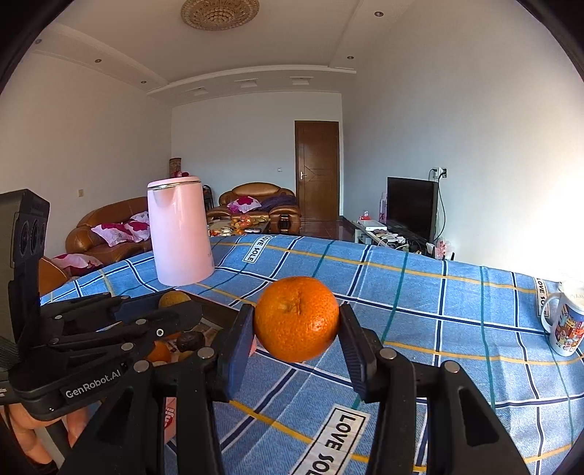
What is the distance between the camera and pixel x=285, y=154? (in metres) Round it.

4.1

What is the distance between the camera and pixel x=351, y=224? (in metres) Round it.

3.9

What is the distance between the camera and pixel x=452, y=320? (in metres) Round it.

0.3

